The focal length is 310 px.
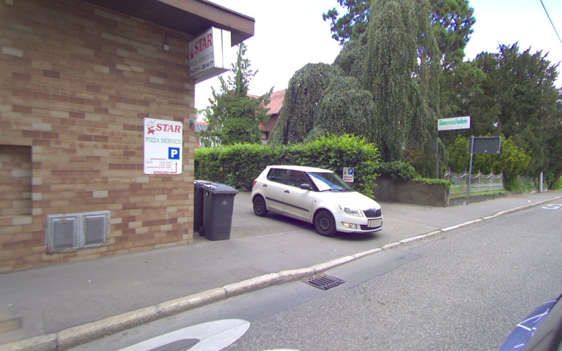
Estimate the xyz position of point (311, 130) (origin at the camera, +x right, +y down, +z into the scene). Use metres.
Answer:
(1.25, -1.79, 12.58)

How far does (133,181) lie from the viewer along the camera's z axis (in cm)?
499

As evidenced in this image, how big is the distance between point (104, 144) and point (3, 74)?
1.39 metres

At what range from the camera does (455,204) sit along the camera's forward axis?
13.9 m

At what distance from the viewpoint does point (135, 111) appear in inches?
195

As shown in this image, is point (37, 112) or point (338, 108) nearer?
point (37, 112)

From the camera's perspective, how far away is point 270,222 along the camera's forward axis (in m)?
7.92

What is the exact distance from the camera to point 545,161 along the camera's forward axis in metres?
25.1

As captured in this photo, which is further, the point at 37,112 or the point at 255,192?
the point at 255,192

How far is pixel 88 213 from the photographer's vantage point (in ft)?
15.0

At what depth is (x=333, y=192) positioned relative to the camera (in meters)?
7.14

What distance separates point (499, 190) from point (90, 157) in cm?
2141

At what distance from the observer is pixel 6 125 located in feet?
12.9

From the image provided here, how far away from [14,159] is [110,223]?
146 cm

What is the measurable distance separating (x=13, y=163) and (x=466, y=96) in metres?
35.4

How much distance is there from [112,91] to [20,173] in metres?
1.64

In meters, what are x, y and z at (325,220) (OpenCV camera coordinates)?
(1.03, 0.99, 7.04)

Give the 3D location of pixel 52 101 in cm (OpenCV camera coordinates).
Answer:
(-317, -98, 424)

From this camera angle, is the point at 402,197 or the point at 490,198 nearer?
the point at 402,197

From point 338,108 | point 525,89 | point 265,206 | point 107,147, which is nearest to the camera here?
point 107,147

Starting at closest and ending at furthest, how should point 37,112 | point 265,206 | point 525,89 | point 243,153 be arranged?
1. point 37,112
2. point 265,206
3. point 243,153
4. point 525,89

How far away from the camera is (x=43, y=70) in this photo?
418cm

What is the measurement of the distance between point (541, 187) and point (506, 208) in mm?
19006
